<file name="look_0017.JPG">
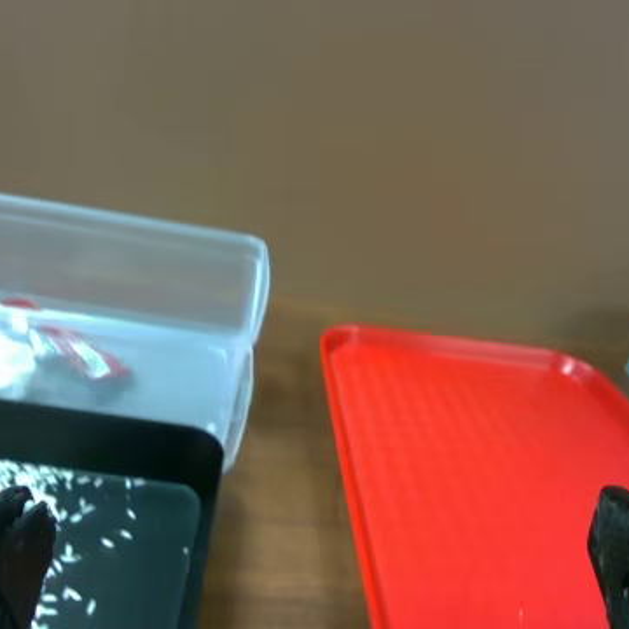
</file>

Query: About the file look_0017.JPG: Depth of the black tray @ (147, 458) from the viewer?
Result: 345mm
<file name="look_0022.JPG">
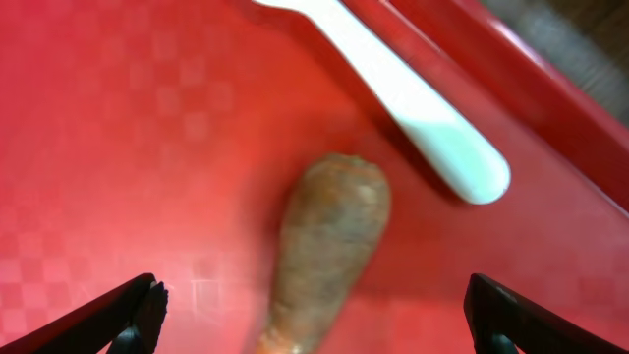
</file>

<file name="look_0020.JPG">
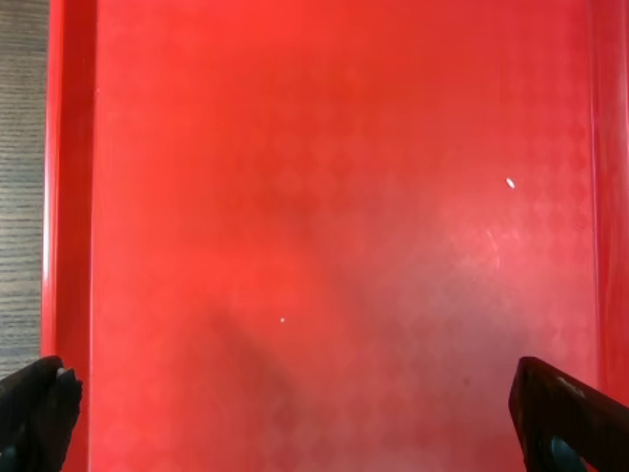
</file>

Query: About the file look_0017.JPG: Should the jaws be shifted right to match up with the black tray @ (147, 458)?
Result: no
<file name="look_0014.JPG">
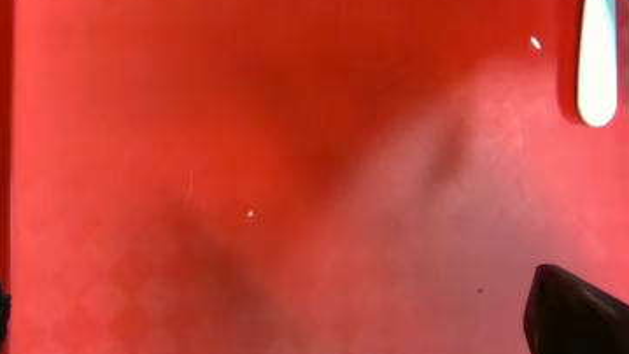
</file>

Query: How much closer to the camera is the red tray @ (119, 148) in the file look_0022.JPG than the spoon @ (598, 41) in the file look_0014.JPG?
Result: 105mm
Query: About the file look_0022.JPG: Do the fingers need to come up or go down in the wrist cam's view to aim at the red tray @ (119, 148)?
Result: up
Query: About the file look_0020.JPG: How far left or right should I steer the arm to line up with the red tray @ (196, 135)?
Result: left 41mm
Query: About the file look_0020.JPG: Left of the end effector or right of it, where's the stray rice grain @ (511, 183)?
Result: right
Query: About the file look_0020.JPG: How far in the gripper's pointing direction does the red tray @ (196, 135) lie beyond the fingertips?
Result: 121mm
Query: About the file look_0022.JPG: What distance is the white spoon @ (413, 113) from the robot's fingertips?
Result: 74mm
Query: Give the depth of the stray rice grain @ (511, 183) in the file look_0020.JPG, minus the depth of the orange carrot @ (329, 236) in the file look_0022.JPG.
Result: 148mm
